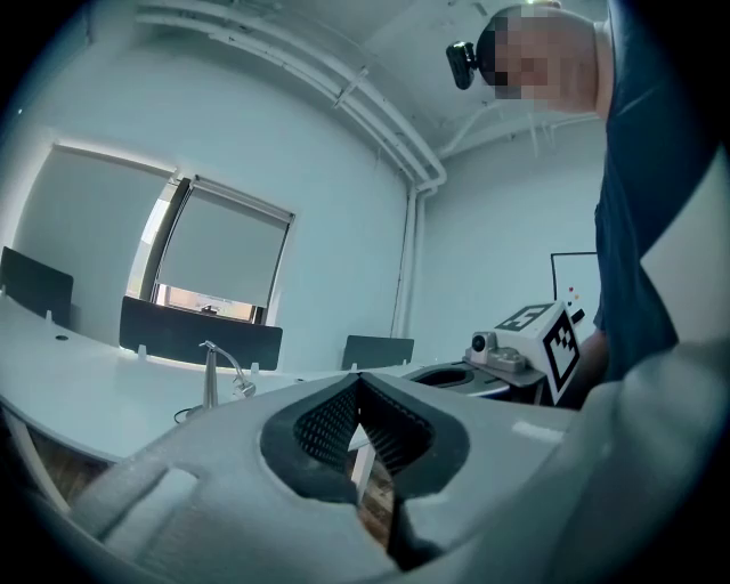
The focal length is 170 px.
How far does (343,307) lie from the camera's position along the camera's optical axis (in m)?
1.255

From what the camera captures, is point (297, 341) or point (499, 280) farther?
point (499, 280)

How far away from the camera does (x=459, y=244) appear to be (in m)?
1.589

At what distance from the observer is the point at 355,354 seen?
1154 mm

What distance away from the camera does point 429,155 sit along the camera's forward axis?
1.453 m

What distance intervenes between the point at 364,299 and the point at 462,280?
0.945 m

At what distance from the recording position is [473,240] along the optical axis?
1.487 meters

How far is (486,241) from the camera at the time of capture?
4.592 ft

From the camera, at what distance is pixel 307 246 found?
1079 millimetres

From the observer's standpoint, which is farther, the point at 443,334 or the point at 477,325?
the point at 443,334

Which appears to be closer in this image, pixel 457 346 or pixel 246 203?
pixel 246 203

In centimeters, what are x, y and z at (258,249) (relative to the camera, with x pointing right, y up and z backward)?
(-70.7, 27.2, -103.1)

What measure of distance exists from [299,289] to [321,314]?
22.5cm

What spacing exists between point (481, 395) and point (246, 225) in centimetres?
132.6

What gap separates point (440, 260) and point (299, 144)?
1661 mm

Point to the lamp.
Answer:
[211,386]

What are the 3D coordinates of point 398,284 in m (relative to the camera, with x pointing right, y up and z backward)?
(0.341, 0.052, -1.685)

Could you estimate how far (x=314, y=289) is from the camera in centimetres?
110.2
